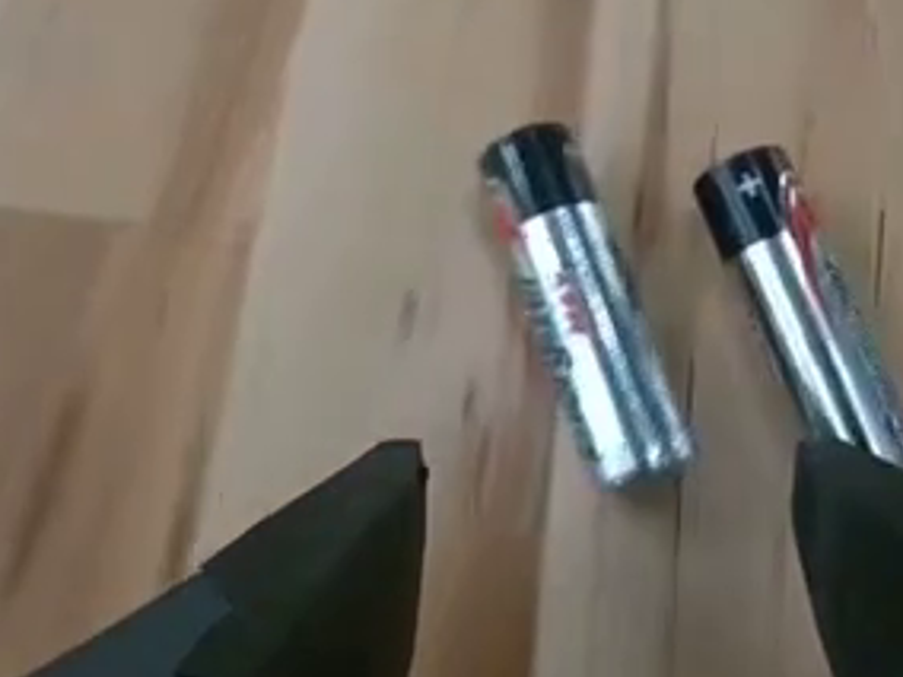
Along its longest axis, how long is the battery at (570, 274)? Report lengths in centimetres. 4.9 cm
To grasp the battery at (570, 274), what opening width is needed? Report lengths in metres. 0.014 m
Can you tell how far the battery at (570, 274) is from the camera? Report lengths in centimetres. 13.4 cm
